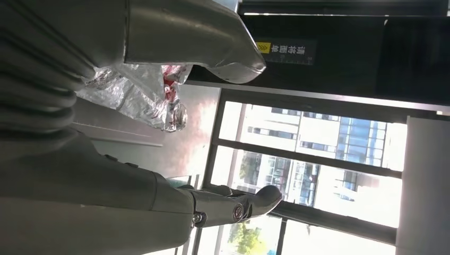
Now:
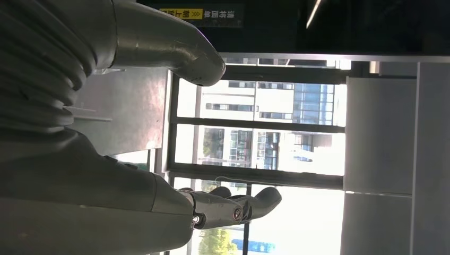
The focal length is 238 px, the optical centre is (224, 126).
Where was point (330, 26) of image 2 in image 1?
[422, 71]
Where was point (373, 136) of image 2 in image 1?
[437, 187]
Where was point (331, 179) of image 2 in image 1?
[381, 230]
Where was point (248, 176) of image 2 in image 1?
[284, 210]
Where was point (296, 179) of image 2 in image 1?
[338, 223]
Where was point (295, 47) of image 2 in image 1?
[374, 91]
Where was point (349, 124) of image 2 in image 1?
[407, 169]
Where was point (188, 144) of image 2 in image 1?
[225, 166]
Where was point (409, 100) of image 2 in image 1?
out of view
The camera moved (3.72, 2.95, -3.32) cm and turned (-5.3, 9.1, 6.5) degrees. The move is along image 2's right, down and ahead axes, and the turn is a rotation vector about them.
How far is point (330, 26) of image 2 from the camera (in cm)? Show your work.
In image 1: (422, 71)
Lens distortion: small
With the camera's turn undone = (422, 71) rotated by (5.3, -9.1, -6.5) degrees = (362, 36)
Parallax in x = 362 - 330 = 32 px
Pixels from centre = 362 - 224 = 138 px
Depth = (focal length * move right - pixels from centre * move ahead) / parallax = (238 * 3.72 - 138 * (-3.32)) / 32 = (885.36 - (-458.16)) / 32 = 1343.52 / 32 = 42.0 cm
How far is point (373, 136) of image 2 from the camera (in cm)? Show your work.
In image 1: (437, 187)
Lens distortion: small
With the camera's turn undone = (437, 187) rotated by (5.3, -9.1, -6.5) degrees = (378, 139)
Parallax in x = 378 - 373 = 5 px, too small to triangulate
Depth by eye: about 224.1 cm
